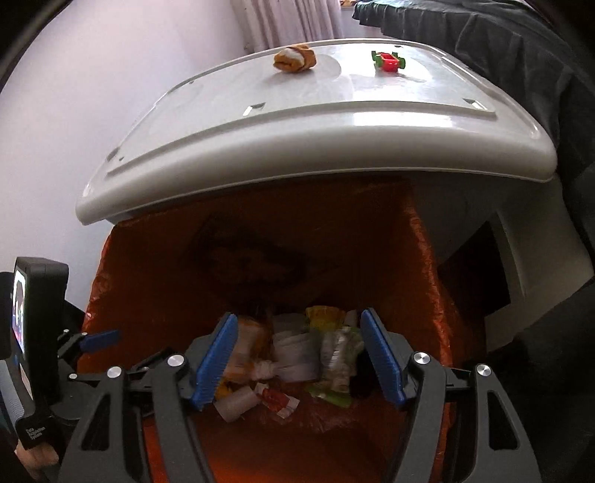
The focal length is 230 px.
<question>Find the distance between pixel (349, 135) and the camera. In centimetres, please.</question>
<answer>13.0</answer>
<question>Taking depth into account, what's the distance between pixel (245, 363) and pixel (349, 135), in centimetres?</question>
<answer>40.0</answer>
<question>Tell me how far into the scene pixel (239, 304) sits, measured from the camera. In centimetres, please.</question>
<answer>44.1</answer>
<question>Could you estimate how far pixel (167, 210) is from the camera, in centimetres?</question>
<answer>21.8</answer>
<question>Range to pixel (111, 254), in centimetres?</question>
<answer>22.9</answer>
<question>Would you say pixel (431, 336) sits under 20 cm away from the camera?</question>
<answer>yes</answer>
